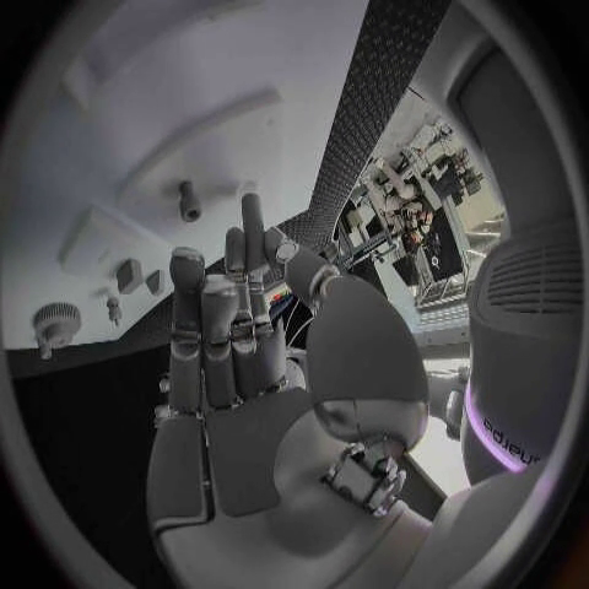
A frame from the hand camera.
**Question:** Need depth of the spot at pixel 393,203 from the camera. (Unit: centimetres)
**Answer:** 200.9

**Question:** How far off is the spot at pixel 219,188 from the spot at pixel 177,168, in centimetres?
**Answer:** 4.0

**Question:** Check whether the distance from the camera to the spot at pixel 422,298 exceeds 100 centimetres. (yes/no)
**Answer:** Yes.

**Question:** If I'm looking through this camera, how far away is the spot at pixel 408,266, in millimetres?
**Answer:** 2558

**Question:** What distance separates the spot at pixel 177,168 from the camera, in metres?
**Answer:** 0.077

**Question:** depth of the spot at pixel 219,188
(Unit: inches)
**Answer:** 4.5

